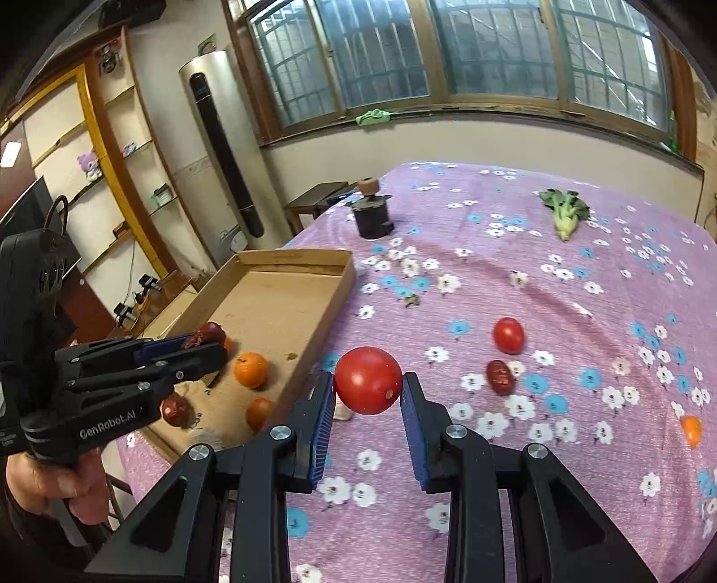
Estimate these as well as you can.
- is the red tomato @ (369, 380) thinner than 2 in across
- Yes.
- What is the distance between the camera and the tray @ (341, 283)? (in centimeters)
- Around 30.8 cm.
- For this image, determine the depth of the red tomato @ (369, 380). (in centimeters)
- The red tomato @ (369, 380) sits about 10.8 cm away.
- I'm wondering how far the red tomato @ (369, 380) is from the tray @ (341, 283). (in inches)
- That's roughly 8.3 in.
